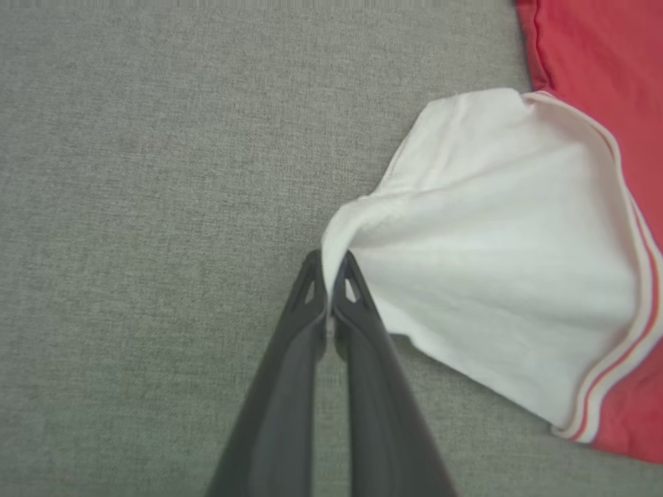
**Question:** Quick one: is the garment near (496,235) under 20 cm wide? Return JSON.
**Answer:** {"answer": true}

**Question:** The garment near (496,235) — depth, in centimetres? Return JSON.
**Answer:** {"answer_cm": 13.0}

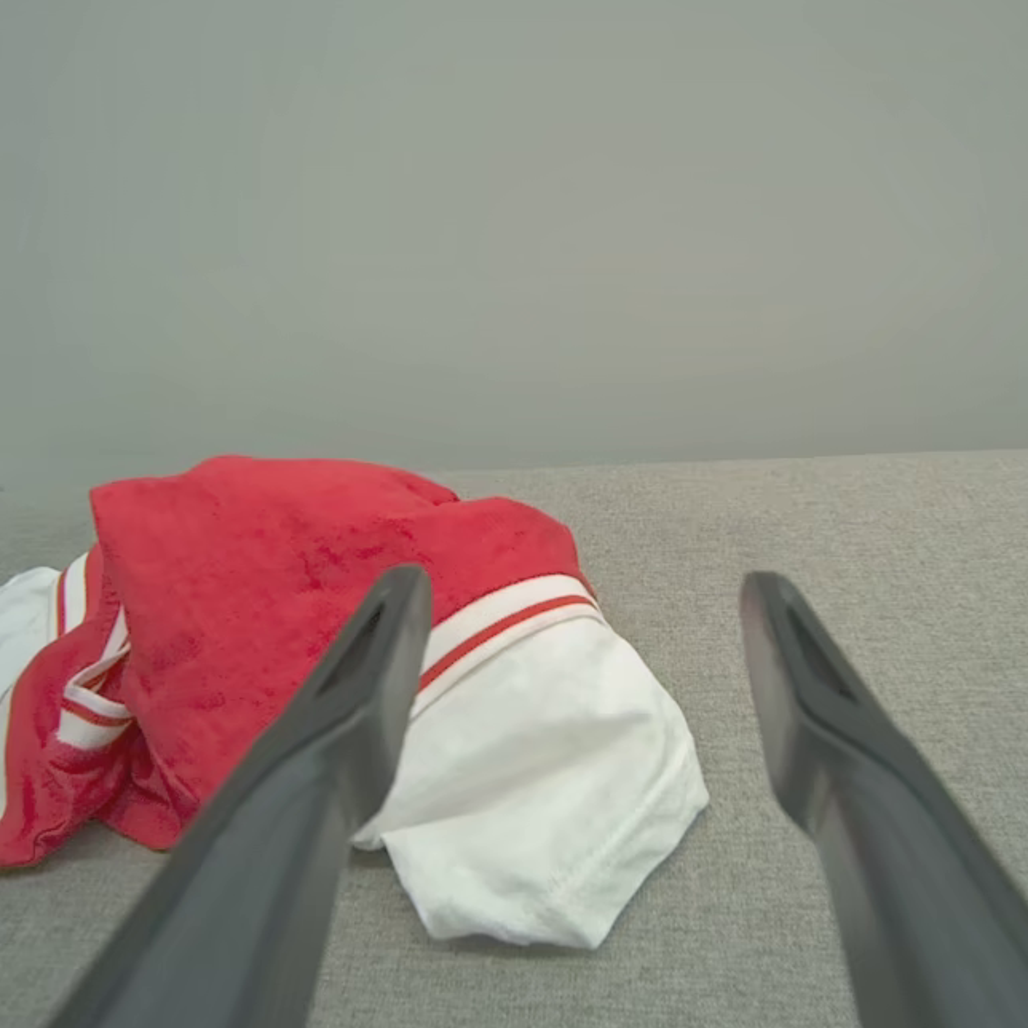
**Question:** Quick one: is the white sleeve near (548,798) under 5.4 cm wide? Return JSON.
**Answer:** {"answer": false}

**Question:** The white sleeve near (548,798) — depth, in centimetres? Return JSON.
**Answer:** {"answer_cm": 22.0}

